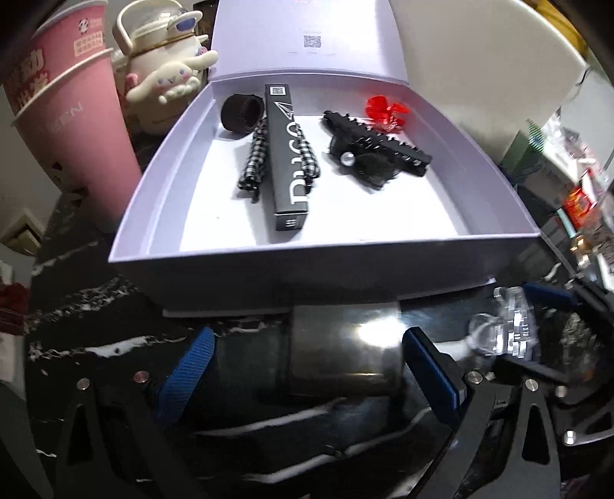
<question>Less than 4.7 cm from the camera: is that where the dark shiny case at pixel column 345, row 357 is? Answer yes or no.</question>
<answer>No</answer>
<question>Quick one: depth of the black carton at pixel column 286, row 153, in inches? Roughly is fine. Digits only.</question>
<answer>5</answer>
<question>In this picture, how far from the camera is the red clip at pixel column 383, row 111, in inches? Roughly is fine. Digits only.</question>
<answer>8</answer>
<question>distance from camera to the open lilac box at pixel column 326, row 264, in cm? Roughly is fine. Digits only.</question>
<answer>8</answer>
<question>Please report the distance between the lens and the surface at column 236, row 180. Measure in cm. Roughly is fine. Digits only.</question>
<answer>17</answer>
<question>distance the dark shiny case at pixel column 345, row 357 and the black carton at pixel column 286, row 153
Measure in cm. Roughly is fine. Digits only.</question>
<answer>11</answer>
